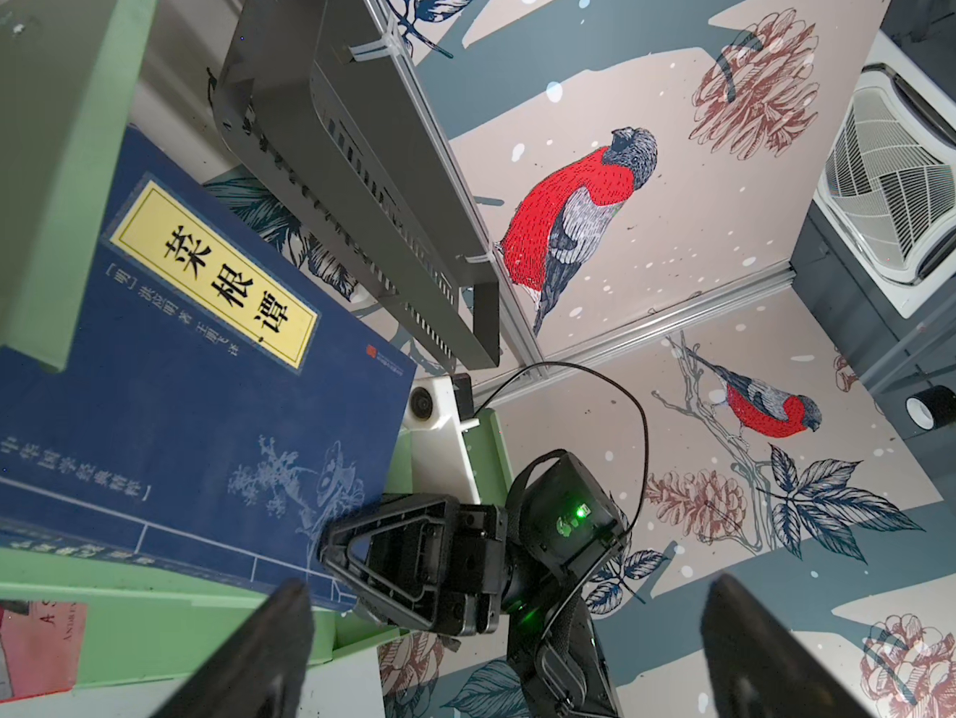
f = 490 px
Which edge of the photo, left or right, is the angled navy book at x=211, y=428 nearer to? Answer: left
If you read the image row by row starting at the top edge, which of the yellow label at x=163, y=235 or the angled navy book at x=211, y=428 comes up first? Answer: the yellow label
